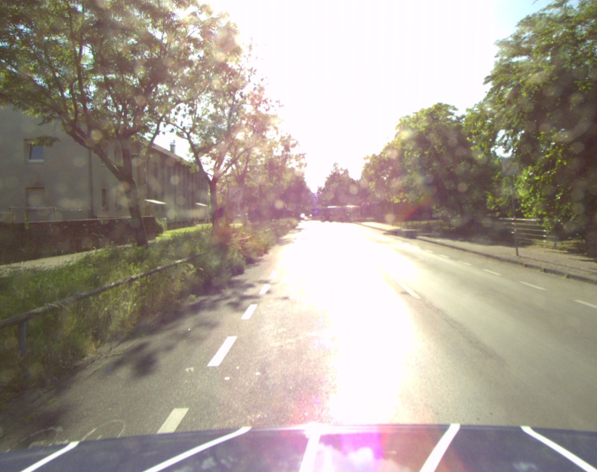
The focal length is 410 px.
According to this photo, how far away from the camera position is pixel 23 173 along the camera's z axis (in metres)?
23.7

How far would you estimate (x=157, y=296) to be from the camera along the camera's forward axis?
7.45m

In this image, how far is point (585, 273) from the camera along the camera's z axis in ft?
33.7

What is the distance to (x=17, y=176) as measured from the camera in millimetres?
23686

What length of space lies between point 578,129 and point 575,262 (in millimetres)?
3992

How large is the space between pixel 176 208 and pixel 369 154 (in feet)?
68.0

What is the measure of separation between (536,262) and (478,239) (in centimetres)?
907

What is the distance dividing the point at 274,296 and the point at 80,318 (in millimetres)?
3794

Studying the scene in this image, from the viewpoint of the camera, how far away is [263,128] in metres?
21.8

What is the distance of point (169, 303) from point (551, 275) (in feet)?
30.5

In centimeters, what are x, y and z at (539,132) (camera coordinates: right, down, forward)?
(766, -328, 1232)

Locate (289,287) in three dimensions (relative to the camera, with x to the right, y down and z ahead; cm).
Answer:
(-17, 118, 952)

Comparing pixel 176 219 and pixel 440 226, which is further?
pixel 176 219

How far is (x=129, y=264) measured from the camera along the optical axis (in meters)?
10.1

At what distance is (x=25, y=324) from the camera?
5.29m

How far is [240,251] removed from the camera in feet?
47.7

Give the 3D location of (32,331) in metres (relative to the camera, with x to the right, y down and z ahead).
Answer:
(-2.80, 1.00, 4.48)

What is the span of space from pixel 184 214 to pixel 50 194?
21.4 meters

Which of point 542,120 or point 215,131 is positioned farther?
point 215,131

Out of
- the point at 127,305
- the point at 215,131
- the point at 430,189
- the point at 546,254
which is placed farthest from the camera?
the point at 430,189

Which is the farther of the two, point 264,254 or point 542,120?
point 264,254

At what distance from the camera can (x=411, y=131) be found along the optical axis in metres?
31.5

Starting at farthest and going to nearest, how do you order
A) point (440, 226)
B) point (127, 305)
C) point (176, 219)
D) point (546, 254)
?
1. point (176, 219)
2. point (440, 226)
3. point (546, 254)
4. point (127, 305)
